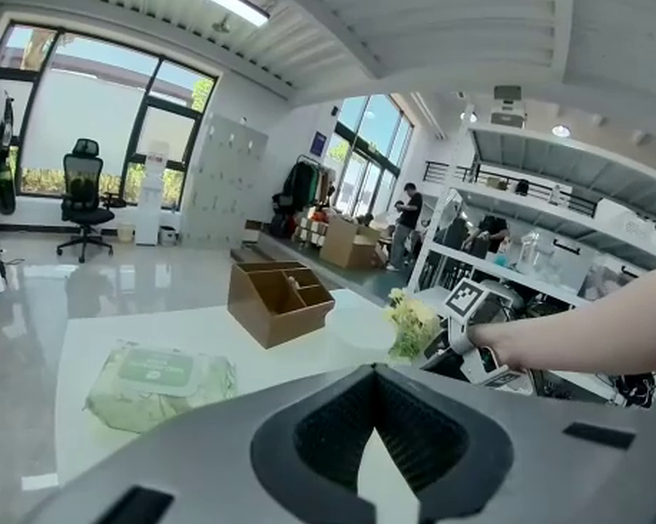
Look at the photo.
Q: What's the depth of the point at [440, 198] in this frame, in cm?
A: Depth: 116.8 cm.
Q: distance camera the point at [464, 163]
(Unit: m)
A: About 5.162 m.
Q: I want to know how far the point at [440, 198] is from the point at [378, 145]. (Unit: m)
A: Roughly 4.938 m.
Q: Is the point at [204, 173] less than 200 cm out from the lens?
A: No
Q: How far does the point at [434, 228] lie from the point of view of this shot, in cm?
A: The point at [434, 228] sits about 120.0 cm away.
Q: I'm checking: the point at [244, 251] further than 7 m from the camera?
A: No
